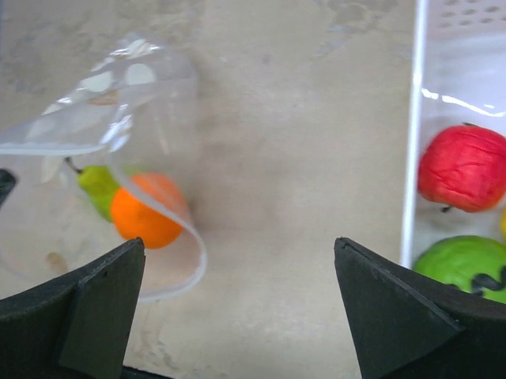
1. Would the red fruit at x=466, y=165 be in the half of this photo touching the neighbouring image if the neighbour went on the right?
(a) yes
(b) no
a
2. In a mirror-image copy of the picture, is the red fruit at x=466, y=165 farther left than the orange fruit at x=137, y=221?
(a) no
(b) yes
b
